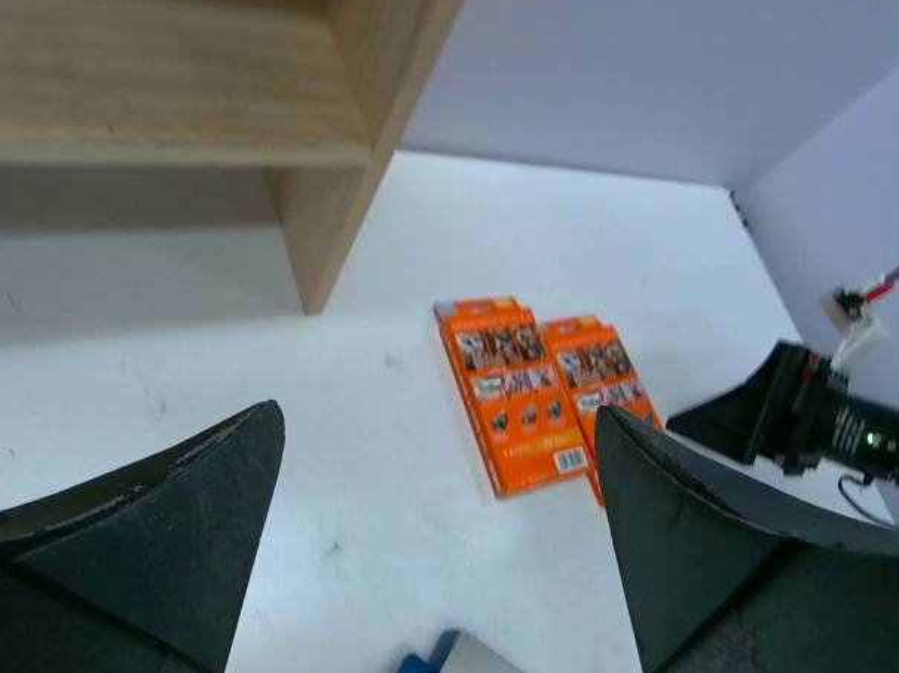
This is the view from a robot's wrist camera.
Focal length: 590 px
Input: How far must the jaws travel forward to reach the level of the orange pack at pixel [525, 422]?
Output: Around 208 millimeters forward.
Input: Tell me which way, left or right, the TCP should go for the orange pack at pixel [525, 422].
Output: Right, no doubt.
